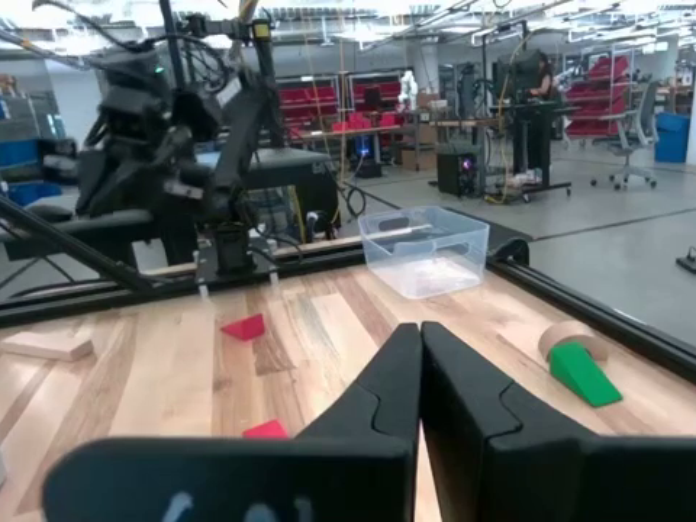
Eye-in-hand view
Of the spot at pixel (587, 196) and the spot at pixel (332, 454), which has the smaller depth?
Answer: I'd say the spot at pixel (332, 454).
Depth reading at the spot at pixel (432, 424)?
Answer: Maybe 0.086m.
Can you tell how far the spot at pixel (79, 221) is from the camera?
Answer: The spot at pixel (79, 221) sits about 1.080m away.
